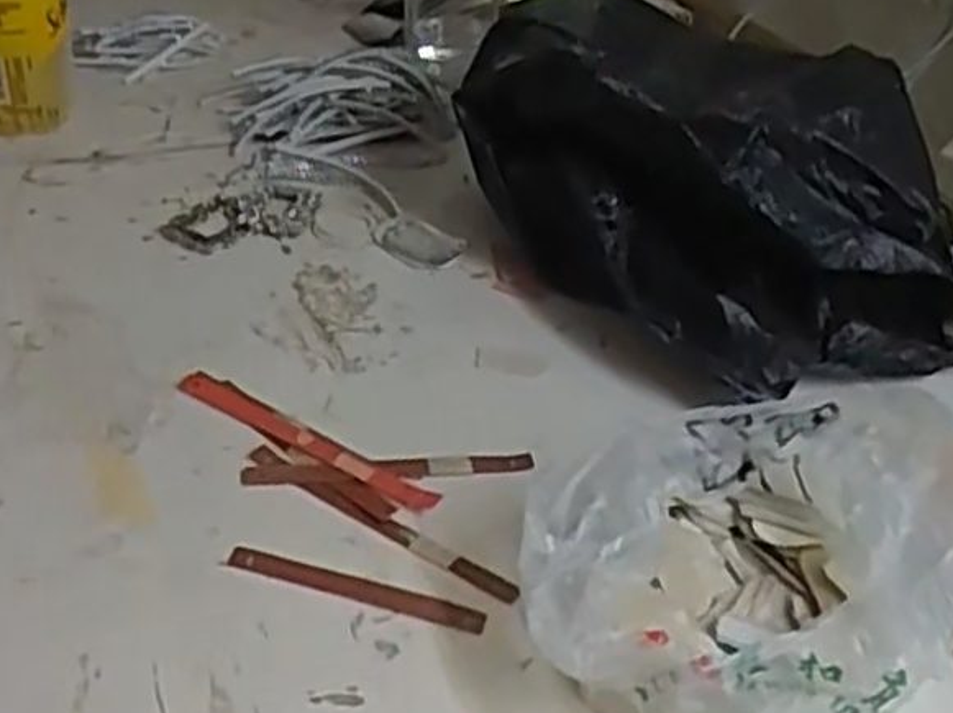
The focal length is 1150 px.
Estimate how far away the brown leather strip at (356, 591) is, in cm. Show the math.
Edges: (230, 553), (485, 624)
Physical span ≈ 10.8 cm
Span in the image = √((485 − 230)² + (624 − 553)²) = 265 px
Depth = focal length × physical span ÷ span in the image = 1150 × 10.8 ÷ 265 = 46.9 cm
